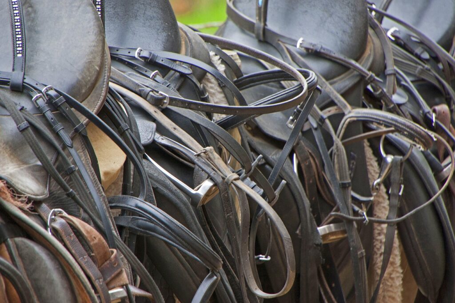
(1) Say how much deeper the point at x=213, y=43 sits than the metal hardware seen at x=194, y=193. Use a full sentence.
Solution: Depth-wise, the point at x=213, y=43 exceeds the metal hardware seen at x=194, y=193 by 0.48 m.
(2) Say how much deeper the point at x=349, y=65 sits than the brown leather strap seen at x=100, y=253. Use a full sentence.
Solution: Depth-wise, the point at x=349, y=65 exceeds the brown leather strap seen at x=100, y=253 by 0.76 m.
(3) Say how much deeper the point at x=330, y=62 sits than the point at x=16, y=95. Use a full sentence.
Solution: Depth-wise, the point at x=330, y=62 exceeds the point at x=16, y=95 by 0.74 m.
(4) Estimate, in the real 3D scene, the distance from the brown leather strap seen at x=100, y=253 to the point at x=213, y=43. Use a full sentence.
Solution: The Euclidean distance from the brown leather strap seen at x=100, y=253 to the point at x=213, y=43 measures 0.77 m.
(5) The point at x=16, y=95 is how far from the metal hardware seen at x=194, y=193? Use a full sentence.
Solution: The real-world distance between the metal hardware seen at x=194, y=193 and the point at x=16, y=95 is approximately 0.33 m.
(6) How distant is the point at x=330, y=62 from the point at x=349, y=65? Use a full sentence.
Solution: Taking depth into account, the point at x=349, y=65 and the point at x=330, y=62 are 0.05 m apart.
